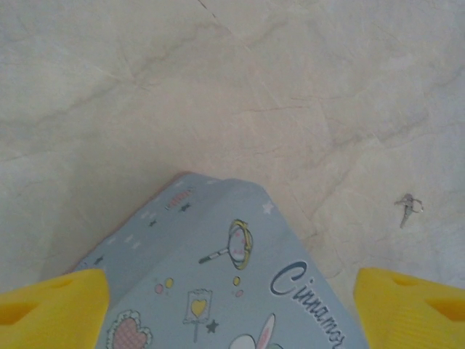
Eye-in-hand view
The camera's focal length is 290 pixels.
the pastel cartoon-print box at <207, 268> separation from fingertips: 1 in
